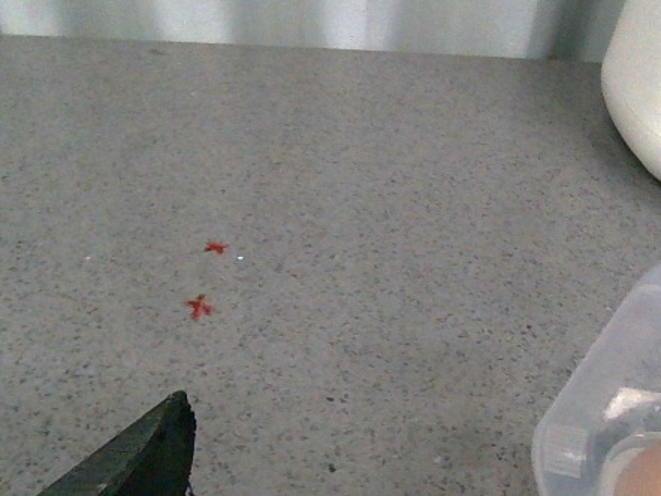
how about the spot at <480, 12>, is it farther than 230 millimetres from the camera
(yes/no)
Yes
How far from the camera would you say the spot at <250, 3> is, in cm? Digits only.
55.7
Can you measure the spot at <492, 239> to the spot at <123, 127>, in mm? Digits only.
276
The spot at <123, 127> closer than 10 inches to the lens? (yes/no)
No
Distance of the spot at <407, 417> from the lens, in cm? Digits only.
25.3
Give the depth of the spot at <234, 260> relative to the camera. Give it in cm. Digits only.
33.4
